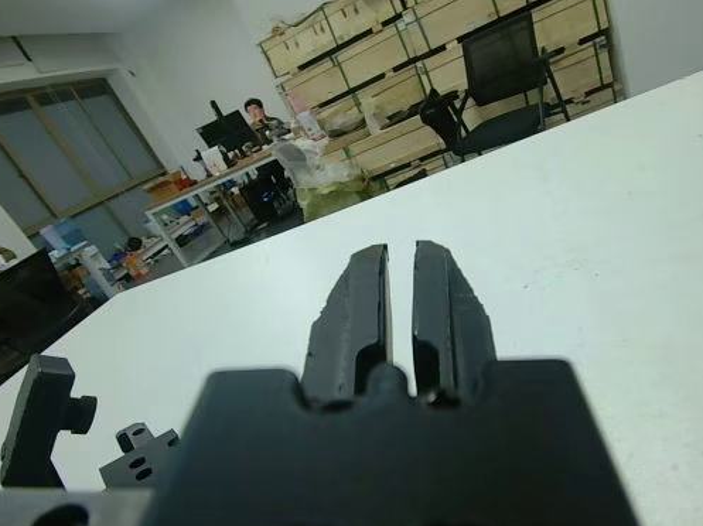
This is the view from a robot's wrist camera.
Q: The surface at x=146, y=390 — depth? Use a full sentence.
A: The camera is separated from the surface at x=146, y=390 by 1.3 feet.
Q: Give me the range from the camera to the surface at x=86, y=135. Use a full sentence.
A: The z-distance from the camera to the surface at x=86, y=135 is 14.5 feet.
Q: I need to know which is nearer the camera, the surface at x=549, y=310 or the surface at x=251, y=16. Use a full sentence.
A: From the camera's viewpoint, the closer of the surface at x=549, y=310 and the surface at x=251, y=16 is the surface at x=549, y=310.
